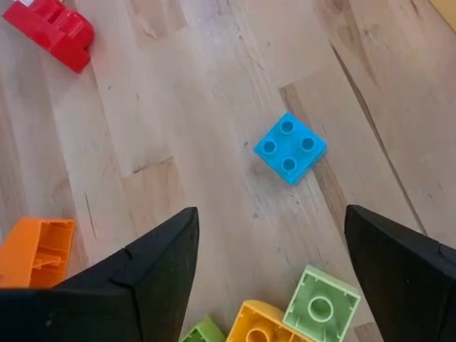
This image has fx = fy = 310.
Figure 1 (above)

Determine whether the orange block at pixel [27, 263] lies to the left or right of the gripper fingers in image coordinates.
left
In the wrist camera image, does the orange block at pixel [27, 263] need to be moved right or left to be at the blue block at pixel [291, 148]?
right
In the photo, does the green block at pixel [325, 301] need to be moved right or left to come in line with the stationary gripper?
left
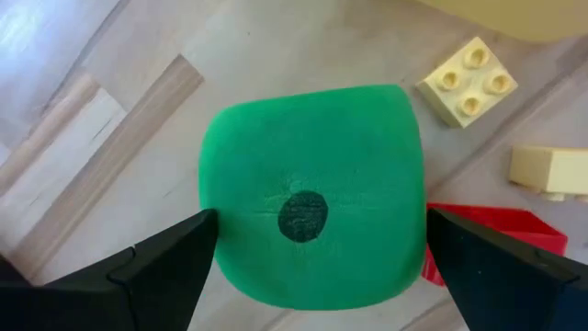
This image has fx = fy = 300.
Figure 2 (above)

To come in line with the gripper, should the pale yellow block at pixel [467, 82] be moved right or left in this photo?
left
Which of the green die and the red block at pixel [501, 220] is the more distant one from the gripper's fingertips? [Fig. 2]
the red block
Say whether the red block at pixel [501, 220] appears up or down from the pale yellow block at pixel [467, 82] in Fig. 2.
down
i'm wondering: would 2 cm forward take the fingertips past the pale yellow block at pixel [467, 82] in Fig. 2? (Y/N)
N
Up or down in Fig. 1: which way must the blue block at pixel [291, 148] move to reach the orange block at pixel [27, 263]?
down
